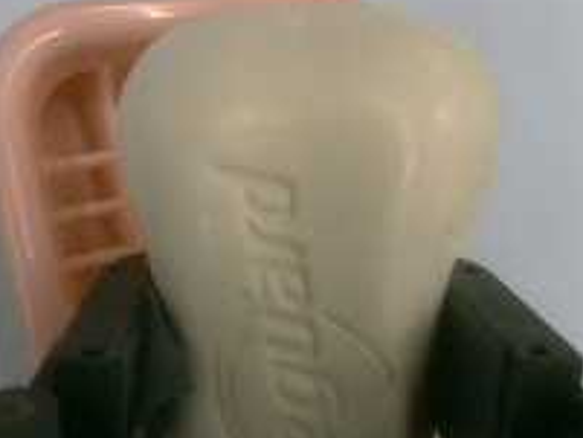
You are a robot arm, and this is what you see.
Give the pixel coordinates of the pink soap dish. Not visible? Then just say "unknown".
[50, 155]
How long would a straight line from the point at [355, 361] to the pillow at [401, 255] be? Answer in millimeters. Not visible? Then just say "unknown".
unknown
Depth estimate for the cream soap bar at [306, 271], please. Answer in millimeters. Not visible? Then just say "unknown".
Depth: 77 millimetres.
